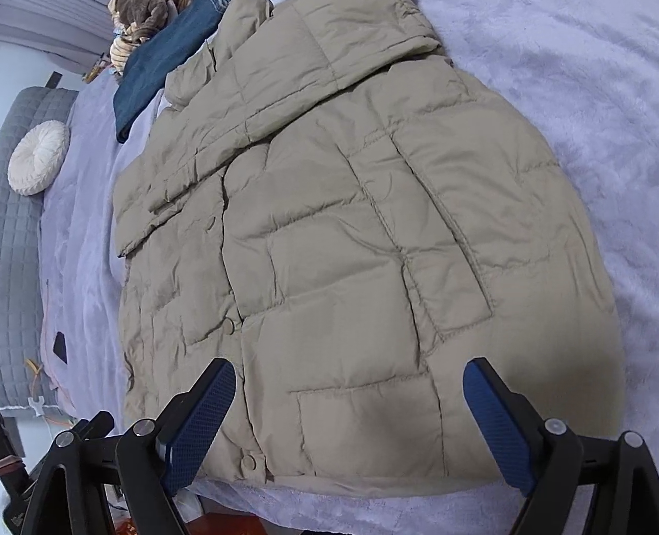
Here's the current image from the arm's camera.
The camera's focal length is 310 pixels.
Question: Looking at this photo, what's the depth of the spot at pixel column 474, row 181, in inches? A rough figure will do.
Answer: Approx. 7in.

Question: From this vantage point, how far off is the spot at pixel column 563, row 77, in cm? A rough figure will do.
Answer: Approx. 17cm.

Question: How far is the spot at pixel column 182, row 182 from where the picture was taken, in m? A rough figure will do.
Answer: Approx. 0.34m.

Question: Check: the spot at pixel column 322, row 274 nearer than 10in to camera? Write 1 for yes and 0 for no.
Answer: 1

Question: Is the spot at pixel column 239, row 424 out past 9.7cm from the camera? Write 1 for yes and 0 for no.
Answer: 1

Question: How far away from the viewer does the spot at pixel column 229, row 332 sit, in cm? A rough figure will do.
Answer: Approx. 27cm.

